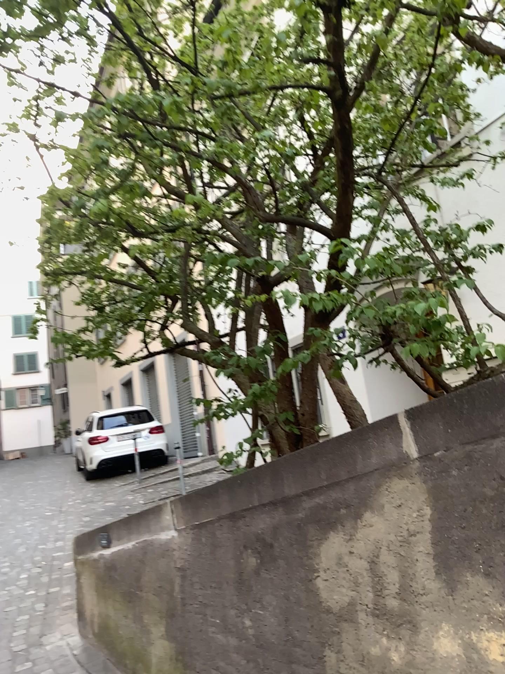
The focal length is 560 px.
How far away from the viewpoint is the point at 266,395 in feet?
7.14

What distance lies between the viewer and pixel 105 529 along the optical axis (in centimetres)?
340

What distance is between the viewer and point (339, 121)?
6.68 feet

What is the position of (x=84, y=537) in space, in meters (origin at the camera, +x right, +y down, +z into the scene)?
(-1.06, 1.26, 3.52)

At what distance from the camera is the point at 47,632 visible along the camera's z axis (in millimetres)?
3775

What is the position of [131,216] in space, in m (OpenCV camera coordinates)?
(-0.56, -0.54, 2.57)

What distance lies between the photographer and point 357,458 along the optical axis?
183 cm

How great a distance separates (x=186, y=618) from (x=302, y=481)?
1.09 metres

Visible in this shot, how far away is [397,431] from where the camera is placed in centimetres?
170

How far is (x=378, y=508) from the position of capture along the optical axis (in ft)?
5.73

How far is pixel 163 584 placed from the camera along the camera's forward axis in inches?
110

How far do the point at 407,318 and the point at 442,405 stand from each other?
265 mm

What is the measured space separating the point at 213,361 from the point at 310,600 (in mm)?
1015

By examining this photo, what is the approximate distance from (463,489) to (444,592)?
0.29 metres

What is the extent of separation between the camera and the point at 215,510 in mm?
2465

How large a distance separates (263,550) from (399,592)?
671mm

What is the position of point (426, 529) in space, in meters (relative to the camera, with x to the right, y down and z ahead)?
(0.49, 0.55, 1.60)

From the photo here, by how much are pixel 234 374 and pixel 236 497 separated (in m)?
0.52
